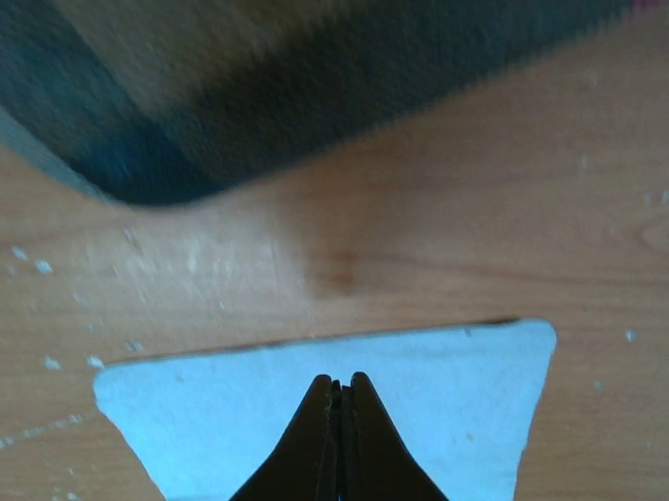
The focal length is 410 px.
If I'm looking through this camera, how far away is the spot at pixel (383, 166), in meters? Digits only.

0.092

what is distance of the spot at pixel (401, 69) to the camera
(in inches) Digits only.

3.2

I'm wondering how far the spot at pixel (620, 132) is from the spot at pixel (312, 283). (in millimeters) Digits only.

80

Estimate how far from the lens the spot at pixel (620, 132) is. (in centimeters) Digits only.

9.1

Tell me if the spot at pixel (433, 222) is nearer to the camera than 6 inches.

Yes.

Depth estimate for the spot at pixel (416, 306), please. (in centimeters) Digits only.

11.4

